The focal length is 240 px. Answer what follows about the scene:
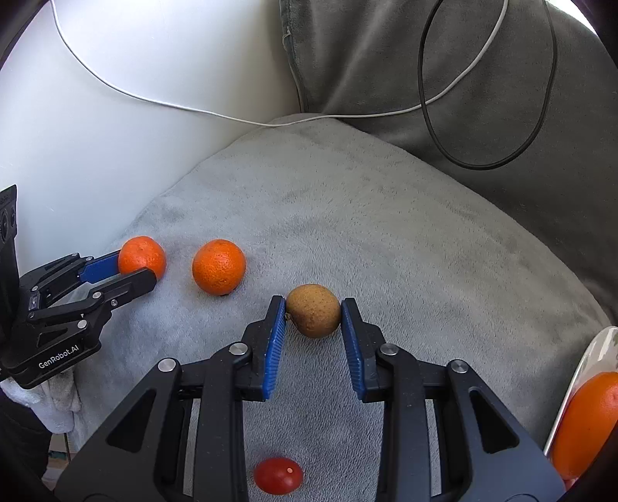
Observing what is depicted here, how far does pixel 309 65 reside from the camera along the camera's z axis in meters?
0.21

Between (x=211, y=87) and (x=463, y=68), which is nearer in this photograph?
(x=463, y=68)

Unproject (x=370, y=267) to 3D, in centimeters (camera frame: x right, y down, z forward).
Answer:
(3.8, 1.5, 14.8)

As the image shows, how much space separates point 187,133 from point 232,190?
0.09 metres

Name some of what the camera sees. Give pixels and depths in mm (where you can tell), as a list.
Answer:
- orange (587, 425)
- white plate (579, 379)
- dark grey cushion (444, 77): 137 mm
- black cable (483, 166)
- small red tomato (278, 476)
- brown kiwi-like fruit (314, 316): 111 mm

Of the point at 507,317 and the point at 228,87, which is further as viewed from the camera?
the point at 228,87

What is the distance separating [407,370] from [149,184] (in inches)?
10.74

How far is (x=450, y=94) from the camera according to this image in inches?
5.72

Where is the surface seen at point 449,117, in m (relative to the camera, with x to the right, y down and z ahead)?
(0.123, -0.111, 0.162)

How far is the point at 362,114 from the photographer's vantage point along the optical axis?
0.23 m

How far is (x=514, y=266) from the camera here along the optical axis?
0.13 m

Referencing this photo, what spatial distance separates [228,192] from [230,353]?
0.16m

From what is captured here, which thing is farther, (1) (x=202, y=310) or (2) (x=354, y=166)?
(2) (x=354, y=166)

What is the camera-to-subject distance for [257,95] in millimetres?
242

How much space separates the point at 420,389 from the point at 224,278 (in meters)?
0.12

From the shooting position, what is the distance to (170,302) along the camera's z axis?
15.0 centimetres

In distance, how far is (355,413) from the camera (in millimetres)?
103

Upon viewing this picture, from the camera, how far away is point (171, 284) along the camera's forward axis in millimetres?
159
